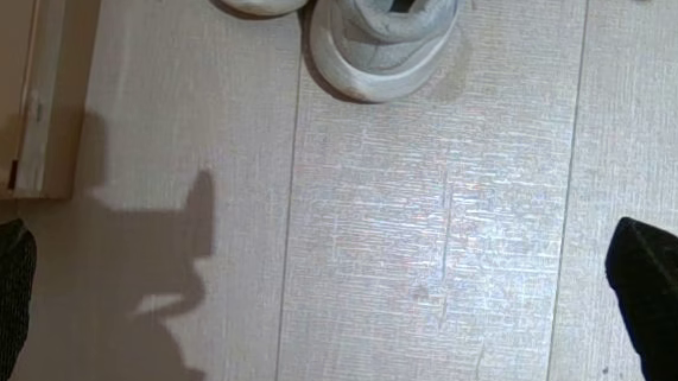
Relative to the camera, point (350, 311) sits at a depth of 56.0 centimetres.
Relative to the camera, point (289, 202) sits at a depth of 55.7 centimetres.
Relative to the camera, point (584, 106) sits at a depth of 56.4 centimetres.
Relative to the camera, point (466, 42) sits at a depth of 55.9 centimetres.
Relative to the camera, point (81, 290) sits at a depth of 55.0 centimetres.
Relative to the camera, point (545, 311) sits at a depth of 56.5 centimetres.
